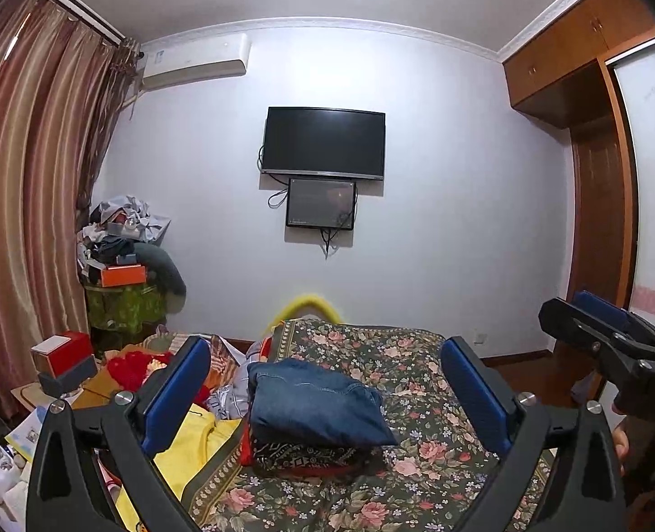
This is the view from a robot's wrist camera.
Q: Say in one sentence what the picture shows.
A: A cluttered bedroom with folded clothes on a floral bed, a screen on the far wall, and black and blue gripper jaws at the edges of the view.
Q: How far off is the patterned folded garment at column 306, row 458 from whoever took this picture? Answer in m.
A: 0.40 metres
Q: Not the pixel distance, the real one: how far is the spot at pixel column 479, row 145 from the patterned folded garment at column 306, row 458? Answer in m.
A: 2.00 metres
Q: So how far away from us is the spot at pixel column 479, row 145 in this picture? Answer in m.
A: 1.60 metres
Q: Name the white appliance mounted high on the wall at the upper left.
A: An air conditioner
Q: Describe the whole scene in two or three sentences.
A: Folded denim sits on top of a dark patterned garment on a floral-covered bed, with yellow fabric and assorted belongings to the left. A screen with a dark panel below it hangs on the white far wall, along with an air conditioner near the ceiling. Long shiny curtains hang on the left, brown wooden cabinets are on the right, and black and blue gripper parts reach in from the sides.
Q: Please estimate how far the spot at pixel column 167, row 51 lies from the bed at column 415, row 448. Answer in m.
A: 2.53 metres
